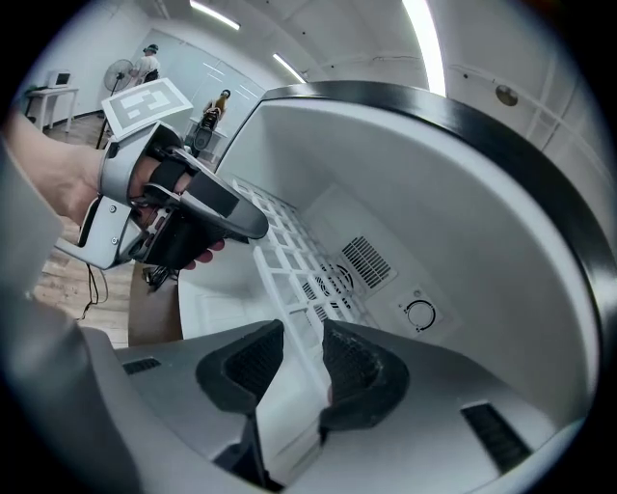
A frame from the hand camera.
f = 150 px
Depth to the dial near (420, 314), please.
Close to 17.0 centimeters.
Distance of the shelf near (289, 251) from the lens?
Depth: 14.0 centimeters.
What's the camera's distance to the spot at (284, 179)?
Depth: 24.3 centimeters.
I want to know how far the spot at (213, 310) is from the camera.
Looks like 30.1 centimeters.
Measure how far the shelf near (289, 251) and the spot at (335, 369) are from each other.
~10.5 centimeters
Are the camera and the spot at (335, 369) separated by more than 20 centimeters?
no
